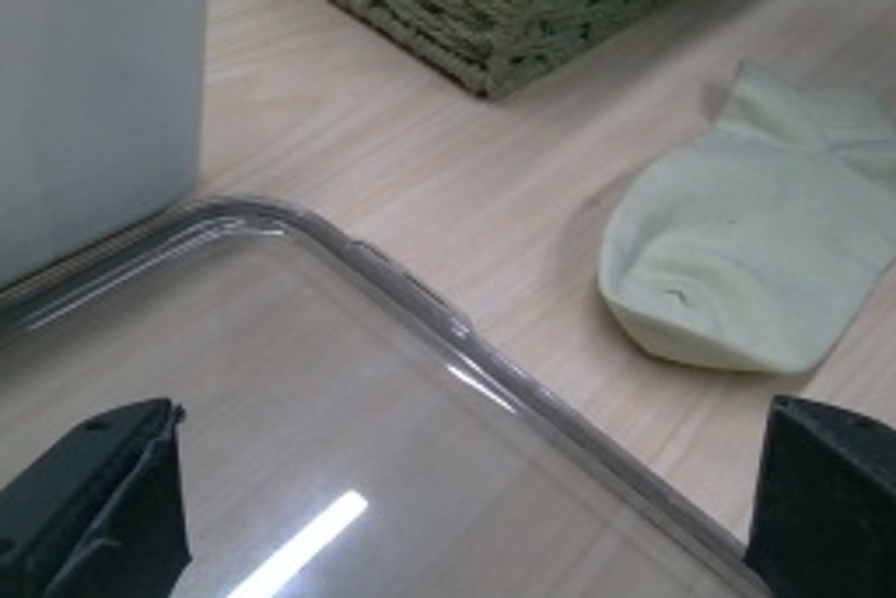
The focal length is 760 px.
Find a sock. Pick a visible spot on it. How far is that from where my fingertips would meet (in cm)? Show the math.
Where the fingertips would meet: at (465, 435), depth ~ 11.2 cm
Sock: at (764, 225), depth ~ 24.5 cm
Ahead = object depth - fingertip depth = 24.5 - 11.2 = 13.3 cm
Right of the fingertips ~ 11.0 cm
Down from the fingertips ~ -6.0 cm
Straight-line distance = sqrt(ahead**2 + right**2 + down**2) = sqrt(13.3**2 + 11.0**2 + (-6.0)**2) = 18.3 cm
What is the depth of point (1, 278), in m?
0.17
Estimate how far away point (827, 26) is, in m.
0.34
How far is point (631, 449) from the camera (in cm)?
18.5
